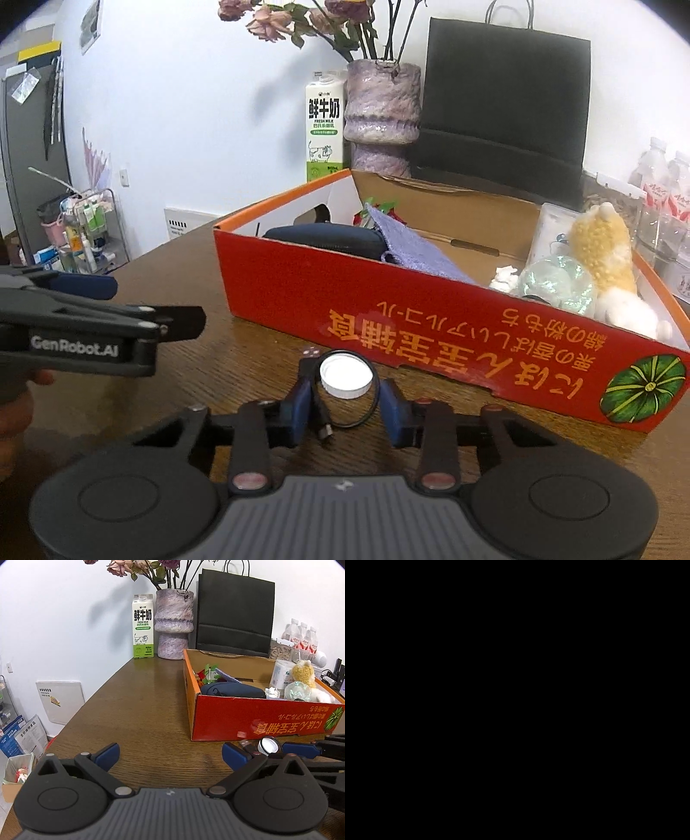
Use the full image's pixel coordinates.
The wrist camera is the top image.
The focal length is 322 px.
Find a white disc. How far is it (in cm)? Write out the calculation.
Location: (346, 378)
Endpoints: (319, 375), (376, 375)
Span in pixels = 376 − 319 = 57 px
Physical span ≈ 3.2 cm
Distance = focal length × physical span / span in pixels = 322 × 3.2 / 57 = 18.1 cm
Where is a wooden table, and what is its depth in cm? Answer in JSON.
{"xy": [194, 280], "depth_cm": 28.9}
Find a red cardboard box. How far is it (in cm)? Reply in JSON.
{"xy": [388, 301], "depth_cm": 16.6}
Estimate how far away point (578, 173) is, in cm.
33.5
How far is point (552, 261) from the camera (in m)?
0.196
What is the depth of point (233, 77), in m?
0.652
